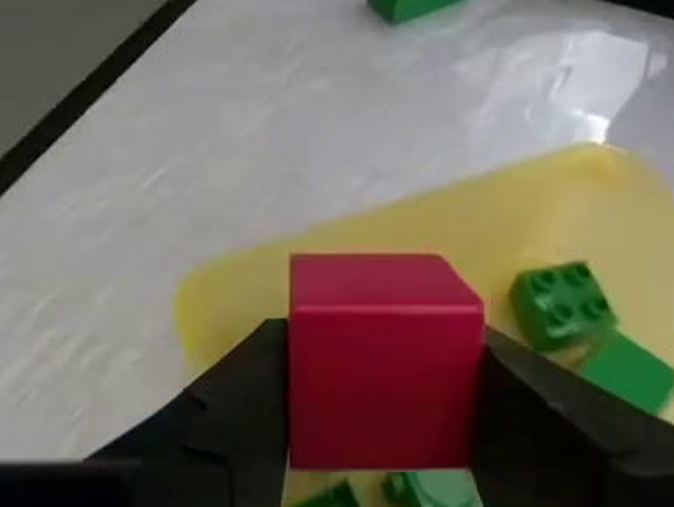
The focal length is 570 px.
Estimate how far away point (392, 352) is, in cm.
9.0
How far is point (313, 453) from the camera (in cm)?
9.5
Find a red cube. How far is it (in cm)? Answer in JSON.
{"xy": [385, 308], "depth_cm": 8.9}
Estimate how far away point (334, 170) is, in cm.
31.0
